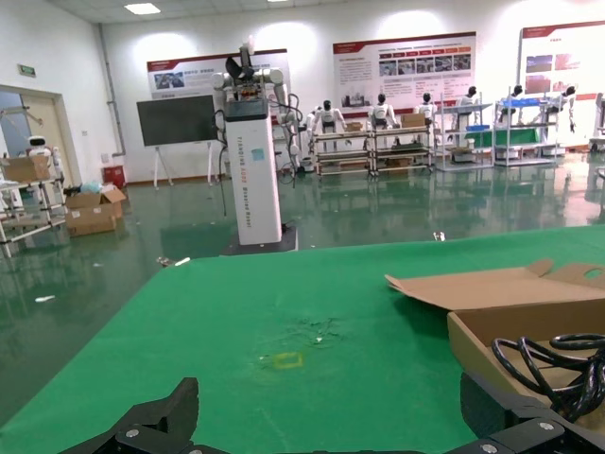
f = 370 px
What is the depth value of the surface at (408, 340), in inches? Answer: 21 in
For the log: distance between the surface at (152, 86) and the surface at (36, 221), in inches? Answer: 128 in
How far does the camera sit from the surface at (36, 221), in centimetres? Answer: 458 cm
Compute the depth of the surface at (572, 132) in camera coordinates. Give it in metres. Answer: 6.20 m
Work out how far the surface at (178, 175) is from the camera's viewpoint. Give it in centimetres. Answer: 684 cm
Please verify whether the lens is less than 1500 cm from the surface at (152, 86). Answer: yes
